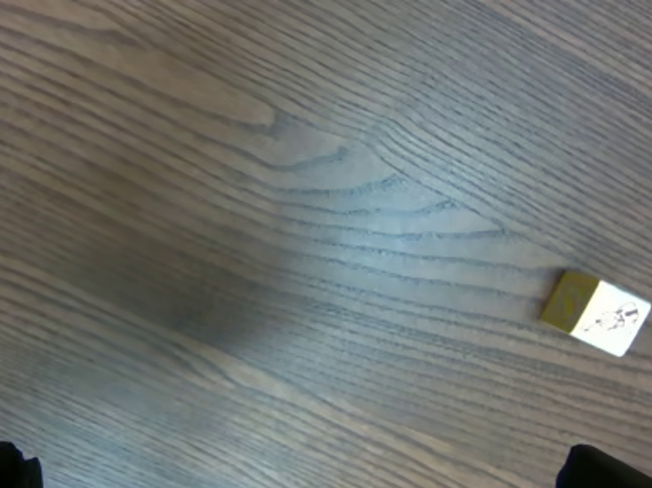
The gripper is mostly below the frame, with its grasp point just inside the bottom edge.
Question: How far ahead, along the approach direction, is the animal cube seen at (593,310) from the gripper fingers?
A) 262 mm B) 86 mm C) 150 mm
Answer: C

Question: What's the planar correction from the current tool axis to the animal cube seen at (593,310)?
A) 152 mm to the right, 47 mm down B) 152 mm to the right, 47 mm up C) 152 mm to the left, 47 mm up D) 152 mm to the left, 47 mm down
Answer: A

